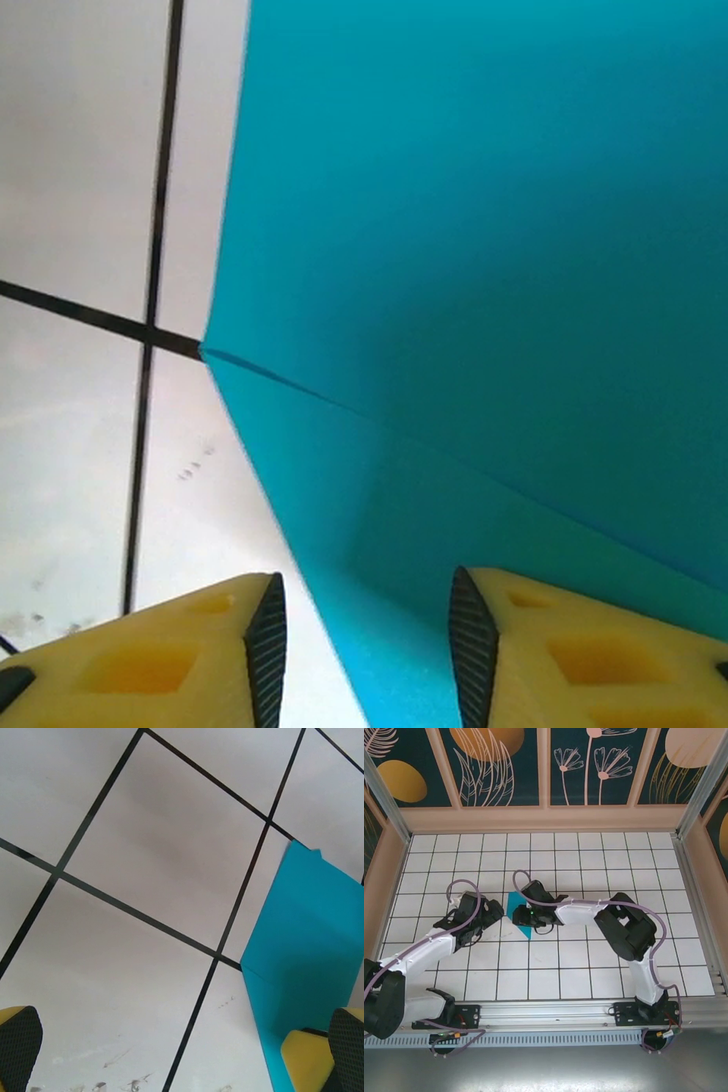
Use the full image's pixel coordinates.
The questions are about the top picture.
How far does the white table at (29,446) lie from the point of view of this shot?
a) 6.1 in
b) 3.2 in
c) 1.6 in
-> a)
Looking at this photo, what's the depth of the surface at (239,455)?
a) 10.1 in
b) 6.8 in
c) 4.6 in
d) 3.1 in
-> c)
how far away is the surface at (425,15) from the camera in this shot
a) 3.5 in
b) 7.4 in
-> a)
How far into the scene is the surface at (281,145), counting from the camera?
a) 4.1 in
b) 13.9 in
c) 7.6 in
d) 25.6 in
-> a)
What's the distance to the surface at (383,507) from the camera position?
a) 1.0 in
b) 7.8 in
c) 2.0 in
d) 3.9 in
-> d)
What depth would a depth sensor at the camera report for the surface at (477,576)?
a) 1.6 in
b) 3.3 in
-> b)
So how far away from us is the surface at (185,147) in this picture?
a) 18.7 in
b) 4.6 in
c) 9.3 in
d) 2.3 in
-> b)
